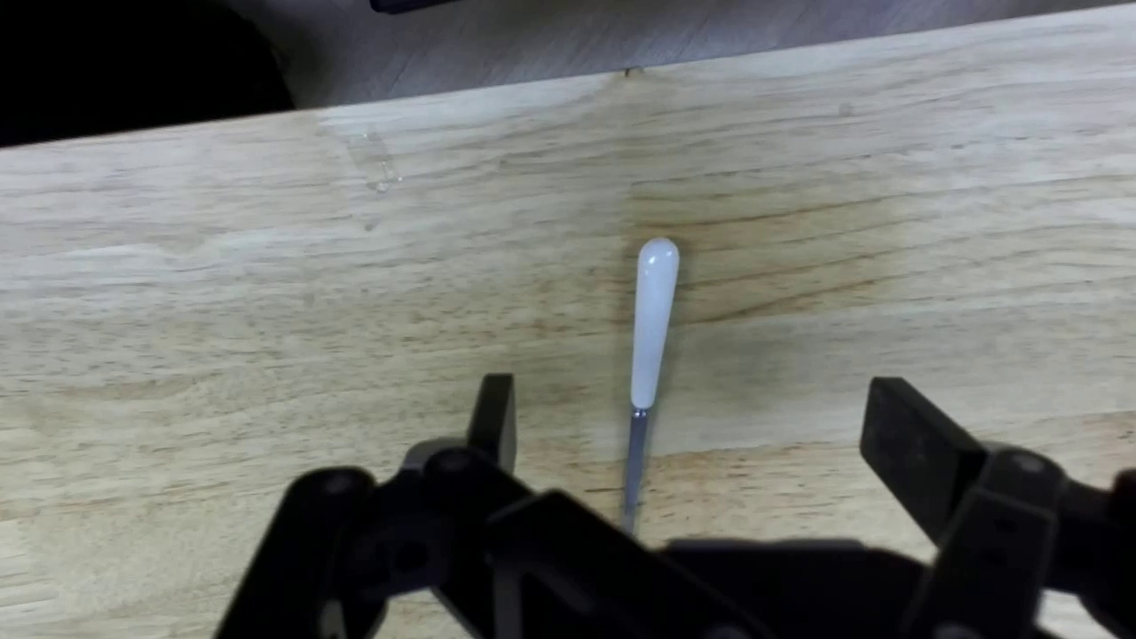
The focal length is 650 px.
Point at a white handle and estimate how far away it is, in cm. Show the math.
Location: (657, 278)
Endpoints: (646, 408), (660, 238)
Size in pixels = √((660 - 646)² + (408 - 238)²) = 171 px
Physical size ≈ 6.1 cm
Distance from the camera = focal length · physical size / size in pixels = 650 · 6.1 / 171 = 23.2 cm
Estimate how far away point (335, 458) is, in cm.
25.0
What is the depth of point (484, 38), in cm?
85.8
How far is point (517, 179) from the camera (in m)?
0.218
